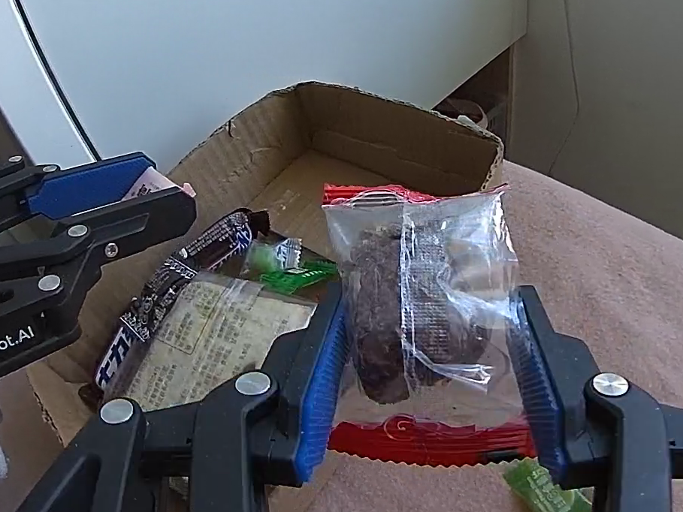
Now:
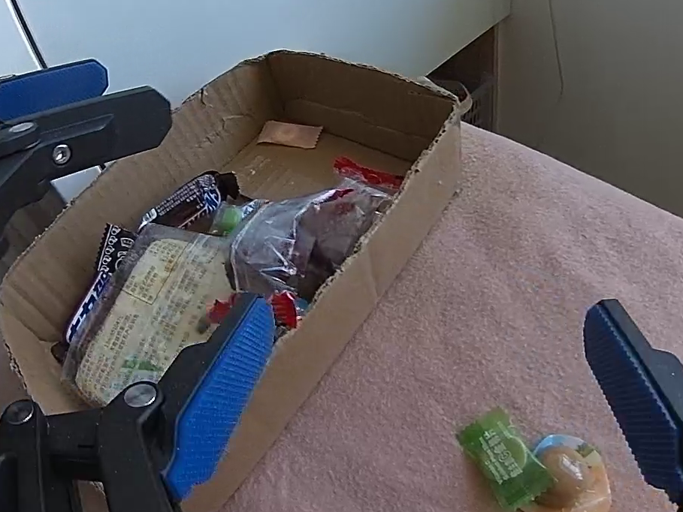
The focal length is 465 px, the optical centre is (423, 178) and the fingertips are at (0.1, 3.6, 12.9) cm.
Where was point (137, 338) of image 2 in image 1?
[178, 390]
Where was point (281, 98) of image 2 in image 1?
[309, 129]
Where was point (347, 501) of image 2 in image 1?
out of view
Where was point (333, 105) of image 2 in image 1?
[365, 139]
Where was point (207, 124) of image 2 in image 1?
[234, 158]
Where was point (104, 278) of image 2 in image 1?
[132, 319]
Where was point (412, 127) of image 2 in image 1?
[451, 165]
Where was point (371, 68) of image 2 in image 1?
[408, 105]
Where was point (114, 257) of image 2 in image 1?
[143, 299]
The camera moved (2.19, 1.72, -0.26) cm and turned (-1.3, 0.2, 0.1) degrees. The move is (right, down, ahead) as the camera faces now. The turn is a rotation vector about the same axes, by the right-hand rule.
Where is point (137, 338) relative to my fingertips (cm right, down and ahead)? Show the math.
Same point in image 1: (178, 390)
Lens distortion: too large to triangulate
Depth by eye ≈ 17.6 cm
Right of the camera ≈ -13.3 cm
Down from the camera ≈ 7.5 cm
From the fingertips = (right, down, depth) − fingertips = (-13.3, 7.5, 17.6) − (0.1, 3.6, 12.9) = (-13.4, 3.9, 4.7) cm
Between the fingers? no
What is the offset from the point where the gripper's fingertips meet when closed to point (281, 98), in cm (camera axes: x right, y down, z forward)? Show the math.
Same point in image 1: (309, 129)
Lens distortion: too large to triangulate
Depth by eye ≈ 34.1 cm
Right of the camera ≈ -10.9 cm
Down from the camera ≈ -6.1 cm
From the fingertips = (right, down, depth) − fingertips = (-10.9, -6.1, 34.1) − (0.1, 3.6, 12.9) = (-11.0, -9.7, 21.2) cm
Between the fingers? no
